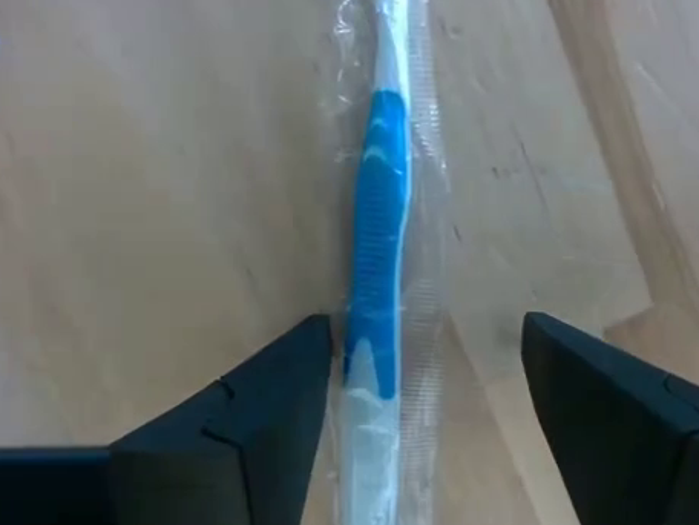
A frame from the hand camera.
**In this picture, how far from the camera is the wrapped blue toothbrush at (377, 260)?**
9.5 centimeters.

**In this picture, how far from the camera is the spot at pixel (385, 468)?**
10.8 centimeters.

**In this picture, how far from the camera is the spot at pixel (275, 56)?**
9.2 centimeters.

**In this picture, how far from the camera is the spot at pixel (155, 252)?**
9.9 centimeters.

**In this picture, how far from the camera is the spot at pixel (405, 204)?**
9.4 centimeters.

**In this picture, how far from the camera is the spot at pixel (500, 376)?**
10.6 centimeters.

